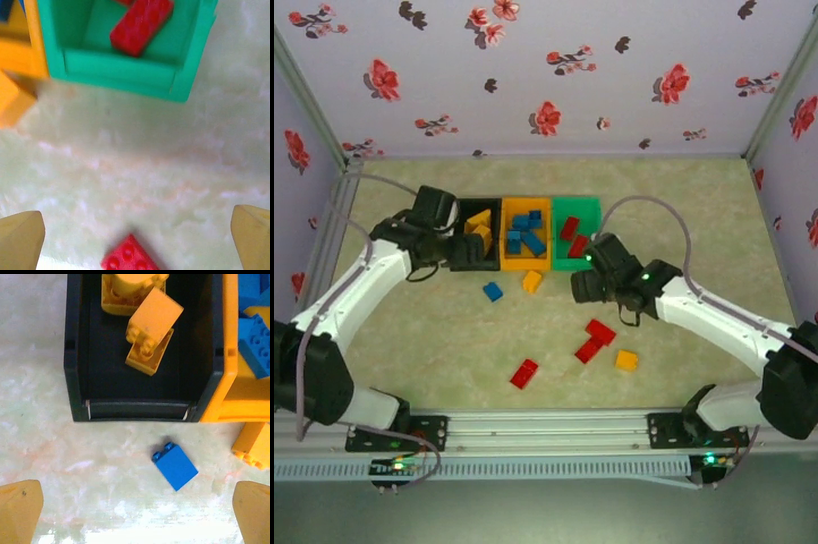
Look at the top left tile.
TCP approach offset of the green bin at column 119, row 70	0.120 m
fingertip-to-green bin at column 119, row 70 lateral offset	left 0.012 m
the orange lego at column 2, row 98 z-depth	0.200 m
